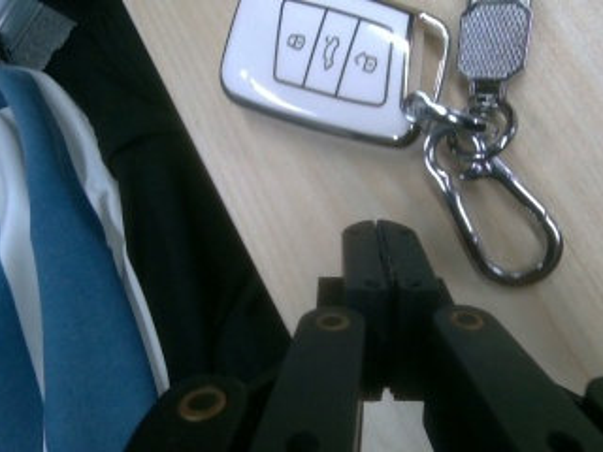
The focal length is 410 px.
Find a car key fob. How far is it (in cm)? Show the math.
Location: (291, 40)
Edges: (229, 38), (440, 85)
Apparent span = √((440 - 229)² + (85 - 38)²) = 216 px
Real span ≈ 6.3 cm
Distance = focal length × real span / apparent span = 410 × 6.3 / 216 = 12.0 cm
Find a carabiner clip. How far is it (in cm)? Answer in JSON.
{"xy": [487, 166], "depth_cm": 11.1}
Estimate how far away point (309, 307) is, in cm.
13.3
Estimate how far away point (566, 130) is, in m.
0.107
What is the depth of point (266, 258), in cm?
13.8
